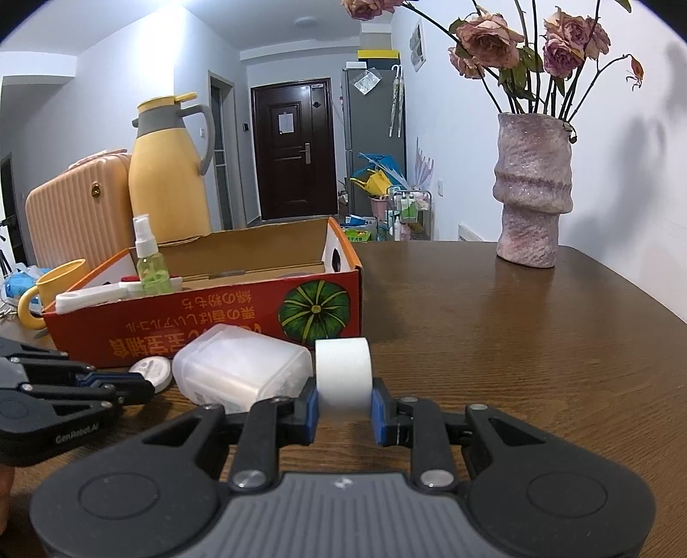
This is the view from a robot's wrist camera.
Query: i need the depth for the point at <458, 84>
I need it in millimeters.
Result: 1146mm.
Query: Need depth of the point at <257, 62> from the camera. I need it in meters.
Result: 3.516m.
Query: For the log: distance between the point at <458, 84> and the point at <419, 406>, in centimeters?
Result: 158.8cm.
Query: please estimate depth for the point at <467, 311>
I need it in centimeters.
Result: 32.9cm.
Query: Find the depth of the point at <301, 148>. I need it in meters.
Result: 4.170m.
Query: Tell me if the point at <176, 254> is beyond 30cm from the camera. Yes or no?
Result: Yes.
